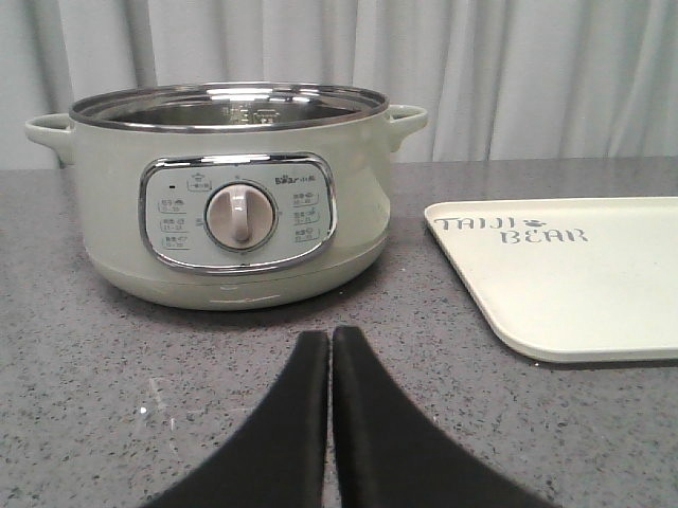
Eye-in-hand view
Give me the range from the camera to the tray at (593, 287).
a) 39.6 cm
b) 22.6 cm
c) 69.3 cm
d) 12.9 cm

a

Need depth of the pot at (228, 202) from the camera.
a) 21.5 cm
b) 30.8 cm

b

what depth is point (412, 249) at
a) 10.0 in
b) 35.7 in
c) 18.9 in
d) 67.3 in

c

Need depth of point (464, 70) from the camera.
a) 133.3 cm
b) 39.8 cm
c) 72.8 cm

c

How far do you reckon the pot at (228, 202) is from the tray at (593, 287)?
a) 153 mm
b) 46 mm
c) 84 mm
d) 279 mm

d

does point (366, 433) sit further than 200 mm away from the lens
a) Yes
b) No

b

